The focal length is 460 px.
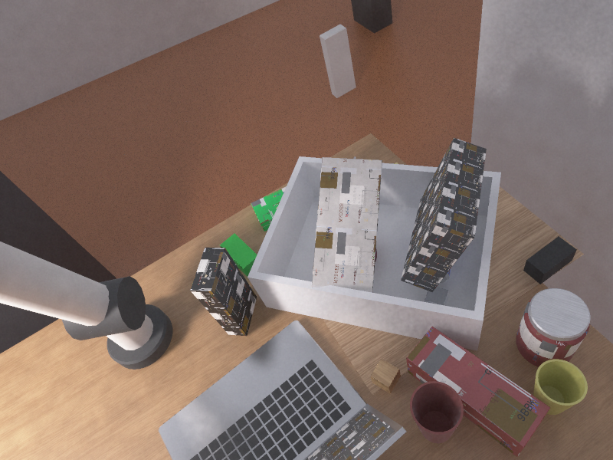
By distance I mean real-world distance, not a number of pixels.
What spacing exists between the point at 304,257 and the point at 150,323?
33.4cm

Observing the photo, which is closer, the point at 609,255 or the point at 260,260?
the point at 260,260

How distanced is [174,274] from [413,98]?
174.1cm

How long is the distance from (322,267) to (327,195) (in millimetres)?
124

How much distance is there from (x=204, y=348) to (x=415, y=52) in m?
2.208

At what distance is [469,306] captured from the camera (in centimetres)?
83.6

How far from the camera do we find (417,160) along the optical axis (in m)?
2.104

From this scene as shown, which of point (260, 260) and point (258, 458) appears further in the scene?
point (260, 260)

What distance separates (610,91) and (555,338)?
553mm

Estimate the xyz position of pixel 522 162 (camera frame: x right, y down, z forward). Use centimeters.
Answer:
(59.1, -18.3, 126.7)

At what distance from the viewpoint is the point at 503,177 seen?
1381 mm

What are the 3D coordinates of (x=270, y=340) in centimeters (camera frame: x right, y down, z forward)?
(-6.9, 20.7, 87.4)

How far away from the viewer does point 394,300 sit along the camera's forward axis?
29.38 inches

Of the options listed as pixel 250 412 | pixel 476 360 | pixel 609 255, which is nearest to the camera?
pixel 476 360

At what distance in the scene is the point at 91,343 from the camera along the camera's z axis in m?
0.973

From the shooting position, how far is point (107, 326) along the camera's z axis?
0.797 metres

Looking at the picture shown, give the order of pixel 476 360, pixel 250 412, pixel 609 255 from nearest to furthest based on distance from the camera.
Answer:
pixel 476 360, pixel 250 412, pixel 609 255

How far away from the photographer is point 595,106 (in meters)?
0.963

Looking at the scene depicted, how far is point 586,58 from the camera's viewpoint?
92.1 cm

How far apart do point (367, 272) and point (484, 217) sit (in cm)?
31.6

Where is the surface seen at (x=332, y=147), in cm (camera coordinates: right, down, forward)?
(12.6, -40.4, 227.5)

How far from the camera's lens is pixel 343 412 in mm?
767
